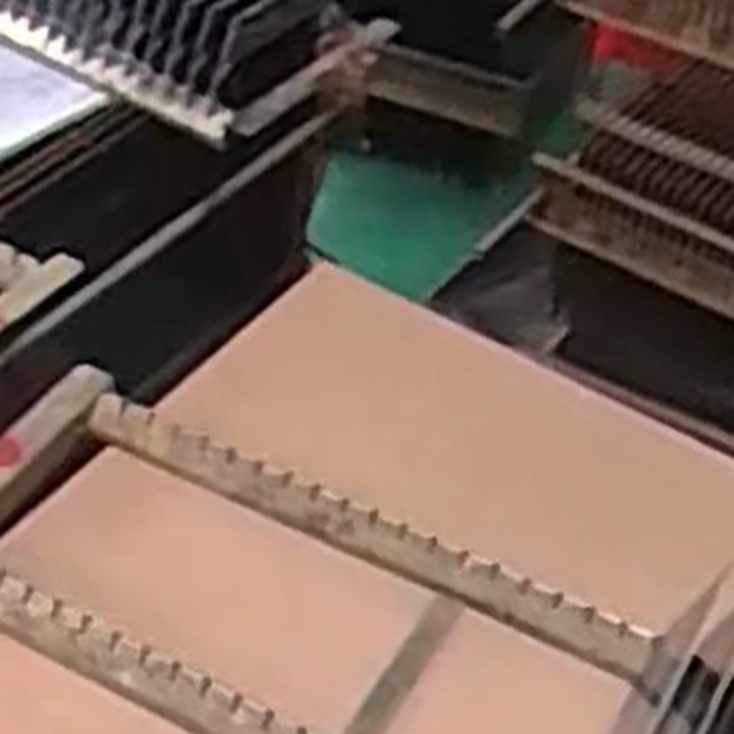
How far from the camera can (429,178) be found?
7.947 ft

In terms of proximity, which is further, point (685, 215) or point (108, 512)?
point (685, 215)

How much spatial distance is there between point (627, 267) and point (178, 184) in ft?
2.322

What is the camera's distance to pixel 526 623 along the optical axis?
87.4 centimetres

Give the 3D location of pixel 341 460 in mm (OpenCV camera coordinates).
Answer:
(-17, 63, 1062)

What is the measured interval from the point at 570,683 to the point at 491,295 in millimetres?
1477

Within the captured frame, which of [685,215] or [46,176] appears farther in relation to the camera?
[685,215]

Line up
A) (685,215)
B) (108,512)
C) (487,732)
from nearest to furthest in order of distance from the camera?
(487,732) → (108,512) → (685,215)

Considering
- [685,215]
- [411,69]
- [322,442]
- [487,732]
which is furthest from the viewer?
[411,69]

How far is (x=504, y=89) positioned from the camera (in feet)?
7.554

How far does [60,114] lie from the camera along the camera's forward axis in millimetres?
1099

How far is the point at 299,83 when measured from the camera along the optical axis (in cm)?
112.0

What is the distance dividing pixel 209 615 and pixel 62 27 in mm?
474

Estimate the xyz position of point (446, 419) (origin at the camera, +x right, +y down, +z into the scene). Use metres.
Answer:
(0.052, 0.035, 1.048)

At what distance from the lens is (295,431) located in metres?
1.061

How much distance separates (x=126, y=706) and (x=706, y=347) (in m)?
1.066

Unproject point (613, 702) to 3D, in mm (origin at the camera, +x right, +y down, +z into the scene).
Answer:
(131, 179, 844)

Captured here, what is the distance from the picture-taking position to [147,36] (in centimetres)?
111.2

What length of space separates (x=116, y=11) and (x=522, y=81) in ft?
4.073

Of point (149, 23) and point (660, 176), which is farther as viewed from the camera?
point (660, 176)

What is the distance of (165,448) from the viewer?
0.945 m

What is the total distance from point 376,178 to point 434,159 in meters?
0.099

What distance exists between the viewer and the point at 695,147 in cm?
168.6
